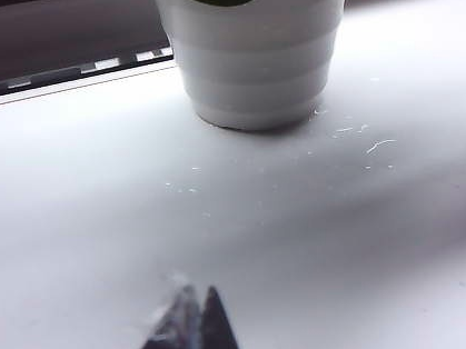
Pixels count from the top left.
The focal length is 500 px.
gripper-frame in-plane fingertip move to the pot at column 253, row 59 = right: 11 millimetres, down: 62 millimetres
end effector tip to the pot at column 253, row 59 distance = 262 millimetres
